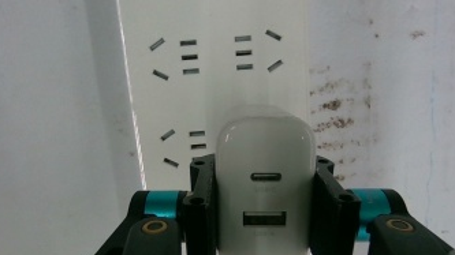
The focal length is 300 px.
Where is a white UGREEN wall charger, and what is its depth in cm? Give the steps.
Location: (265, 146)
Edges: (219, 189), (310, 189)
Apparent span = 310 - 219 = 91 px
True span ~ 2.9 cm
Depth = focal length * true span / apparent span = 300 * 2.9 / 91 = 9.6 cm
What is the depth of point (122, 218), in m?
0.18
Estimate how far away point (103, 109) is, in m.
0.17
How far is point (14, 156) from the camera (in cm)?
17.3
